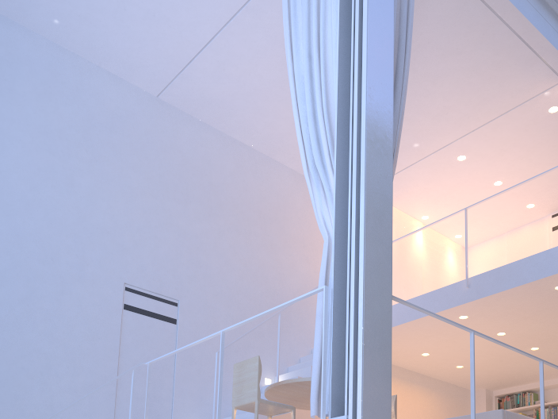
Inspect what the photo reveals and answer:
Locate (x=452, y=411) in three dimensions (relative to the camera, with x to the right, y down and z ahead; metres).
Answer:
(1.60, 1.75, 5.75)

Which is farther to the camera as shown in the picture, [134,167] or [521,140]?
[521,140]

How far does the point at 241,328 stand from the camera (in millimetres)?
4351

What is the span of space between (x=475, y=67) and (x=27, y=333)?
295cm

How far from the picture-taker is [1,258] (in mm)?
3502

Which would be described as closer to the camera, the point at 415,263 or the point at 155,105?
the point at 155,105

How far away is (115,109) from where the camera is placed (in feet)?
14.3

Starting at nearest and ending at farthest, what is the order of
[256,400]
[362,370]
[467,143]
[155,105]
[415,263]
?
[362,370] < [256,400] < [155,105] < [467,143] < [415,263]

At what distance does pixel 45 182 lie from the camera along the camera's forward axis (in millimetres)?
3851

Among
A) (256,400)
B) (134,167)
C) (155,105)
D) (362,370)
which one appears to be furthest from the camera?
(155,105)

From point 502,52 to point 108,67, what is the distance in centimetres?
227

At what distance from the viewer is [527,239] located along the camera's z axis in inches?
225

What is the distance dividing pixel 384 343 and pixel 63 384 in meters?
1.95

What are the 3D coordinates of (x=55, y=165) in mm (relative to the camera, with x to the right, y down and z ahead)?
(-1241, -221, 3936)

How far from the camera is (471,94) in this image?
4.51 m

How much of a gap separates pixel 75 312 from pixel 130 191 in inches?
34.4

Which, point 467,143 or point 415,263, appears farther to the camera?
point 415,263

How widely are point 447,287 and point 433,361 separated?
114cm

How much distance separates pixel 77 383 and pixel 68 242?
0.79 metres

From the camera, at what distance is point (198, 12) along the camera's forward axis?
13.3ft

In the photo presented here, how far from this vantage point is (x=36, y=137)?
393 centimetres

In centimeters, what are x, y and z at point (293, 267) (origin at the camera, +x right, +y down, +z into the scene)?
(11, 40, 487)

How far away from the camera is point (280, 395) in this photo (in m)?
3.19
